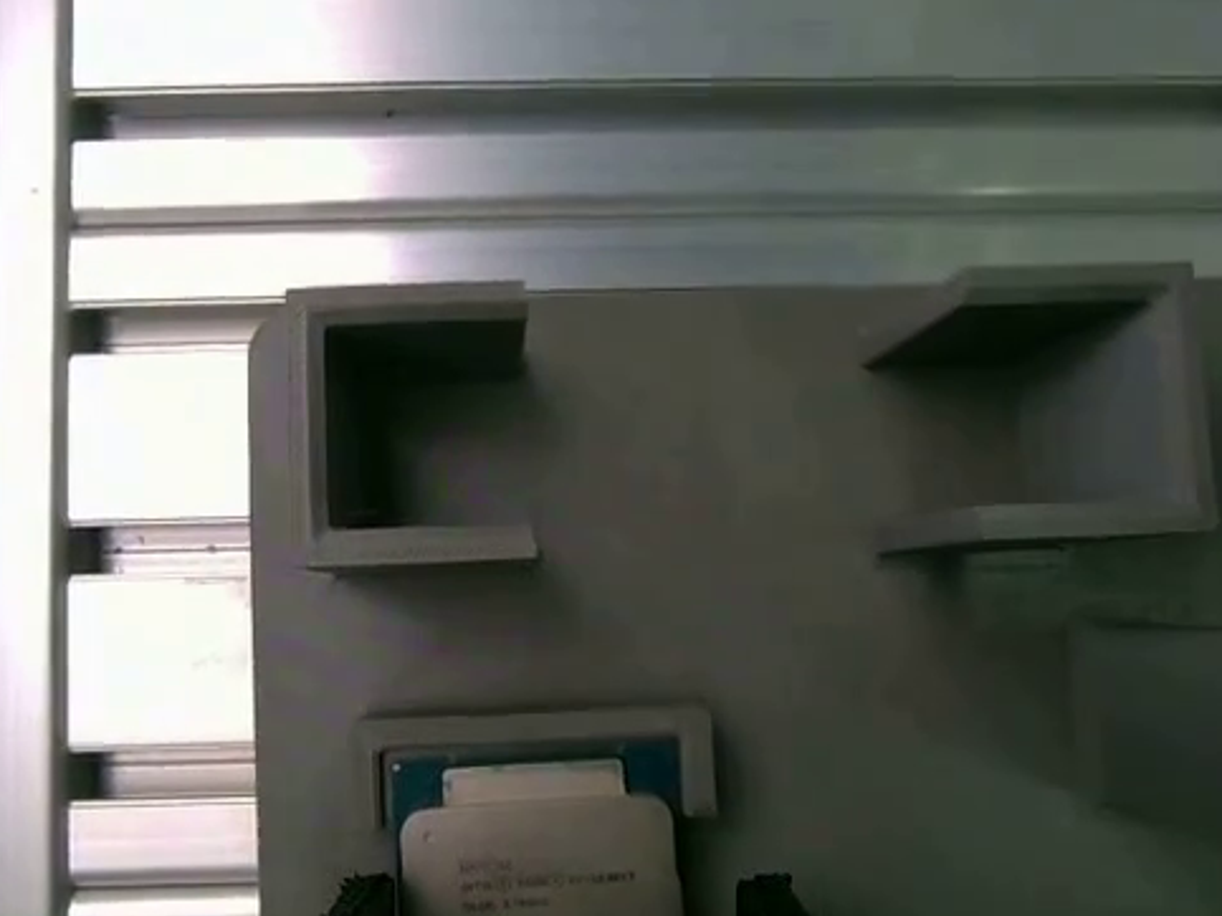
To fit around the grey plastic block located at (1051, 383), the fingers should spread 4.6 cm.
